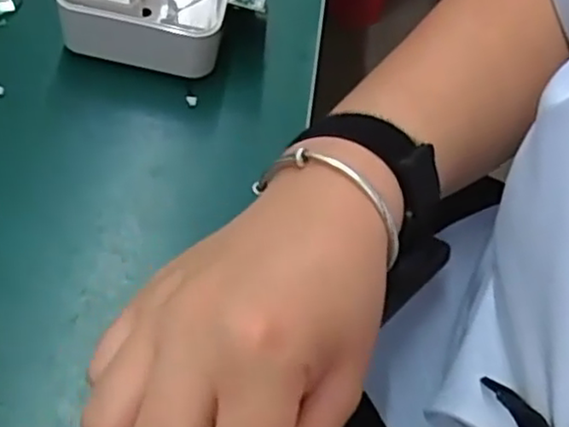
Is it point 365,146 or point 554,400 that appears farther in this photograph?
point 365,146

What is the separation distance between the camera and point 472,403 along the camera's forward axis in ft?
0.885

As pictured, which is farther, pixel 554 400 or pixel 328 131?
pixel 328 131

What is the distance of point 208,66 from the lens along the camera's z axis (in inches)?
15.66

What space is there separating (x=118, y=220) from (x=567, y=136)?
0.224 metres

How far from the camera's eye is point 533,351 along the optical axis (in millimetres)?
257

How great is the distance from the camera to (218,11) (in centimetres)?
39.0

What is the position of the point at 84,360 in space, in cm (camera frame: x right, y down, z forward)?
(-9.7, 7.1, 32.7)

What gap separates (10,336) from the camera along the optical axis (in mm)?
326

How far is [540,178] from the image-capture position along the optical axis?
0.259m

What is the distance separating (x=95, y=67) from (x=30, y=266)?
0.134m

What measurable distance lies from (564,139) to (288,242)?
0.104m

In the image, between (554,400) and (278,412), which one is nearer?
(278,412)

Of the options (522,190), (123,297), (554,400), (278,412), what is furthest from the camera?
(123,297)

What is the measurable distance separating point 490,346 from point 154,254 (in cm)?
16.9

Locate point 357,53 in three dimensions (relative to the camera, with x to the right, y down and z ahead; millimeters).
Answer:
(149, -336, 1425)

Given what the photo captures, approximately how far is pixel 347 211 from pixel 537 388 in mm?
89

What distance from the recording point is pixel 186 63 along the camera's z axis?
0.397 meters

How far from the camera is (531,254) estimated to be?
0.862 ft

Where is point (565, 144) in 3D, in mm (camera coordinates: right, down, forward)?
(98, -25, 248)

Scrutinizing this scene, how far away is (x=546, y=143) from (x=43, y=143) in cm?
26.4

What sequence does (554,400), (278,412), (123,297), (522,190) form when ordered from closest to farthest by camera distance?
(278,412)
(554,400)
(522,190)
(123,297)

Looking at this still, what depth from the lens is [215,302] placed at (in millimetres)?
223
